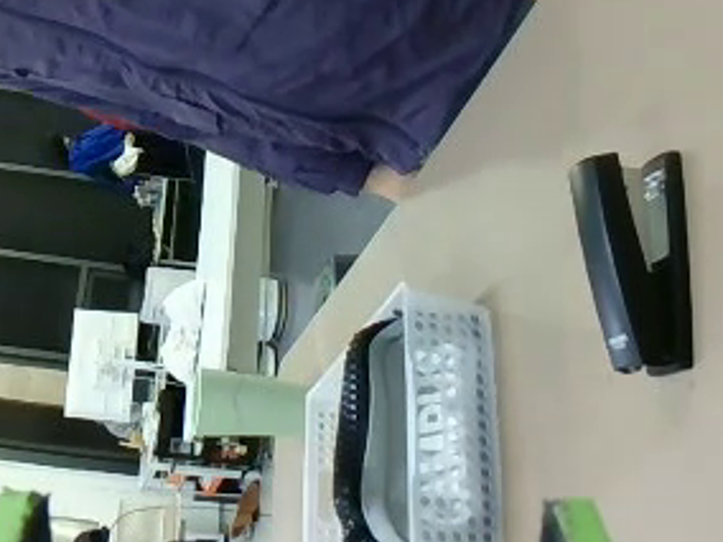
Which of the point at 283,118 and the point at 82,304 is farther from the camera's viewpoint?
the point at 82,304

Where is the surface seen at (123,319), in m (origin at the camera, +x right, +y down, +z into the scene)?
(-1.060, 0.222, 4.036)

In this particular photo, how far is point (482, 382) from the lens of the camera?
27.38 inches

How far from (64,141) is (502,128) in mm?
4756

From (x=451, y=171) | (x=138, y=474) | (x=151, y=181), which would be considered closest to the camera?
(x=451, y=171)

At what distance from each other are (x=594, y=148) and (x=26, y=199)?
484.2 cm

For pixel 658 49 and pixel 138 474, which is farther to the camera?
pixel 138 474

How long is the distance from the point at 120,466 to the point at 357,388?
432.8cm

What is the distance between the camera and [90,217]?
5.010 m

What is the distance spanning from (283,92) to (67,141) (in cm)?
456.1

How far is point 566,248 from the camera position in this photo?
0.607m

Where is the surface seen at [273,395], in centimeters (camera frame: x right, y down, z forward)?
(-10.6, 15.3, 112.3)

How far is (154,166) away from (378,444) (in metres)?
4.503

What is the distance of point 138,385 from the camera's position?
3976 millimetres

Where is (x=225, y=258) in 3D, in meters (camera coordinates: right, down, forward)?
(-0.312, -0.029, 2.107)

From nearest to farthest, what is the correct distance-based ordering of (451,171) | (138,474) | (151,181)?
1. (451,171)
2. (138,474)
3. (151,181)

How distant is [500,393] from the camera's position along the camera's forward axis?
2.231 feet

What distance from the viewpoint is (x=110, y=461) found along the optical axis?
185.96 inches

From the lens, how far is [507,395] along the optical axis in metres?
0.668

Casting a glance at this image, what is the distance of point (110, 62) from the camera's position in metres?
0.865

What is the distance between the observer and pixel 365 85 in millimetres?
846

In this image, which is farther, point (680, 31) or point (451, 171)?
point (451, 171)

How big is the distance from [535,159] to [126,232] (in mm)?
4599
